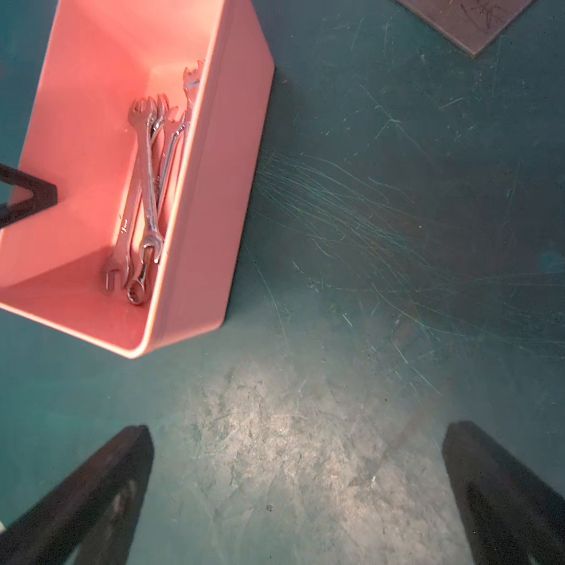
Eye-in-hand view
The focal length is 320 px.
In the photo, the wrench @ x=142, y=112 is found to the left of the gripper.
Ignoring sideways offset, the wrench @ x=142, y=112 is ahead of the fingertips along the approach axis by two hundred fifty-six millimetres.
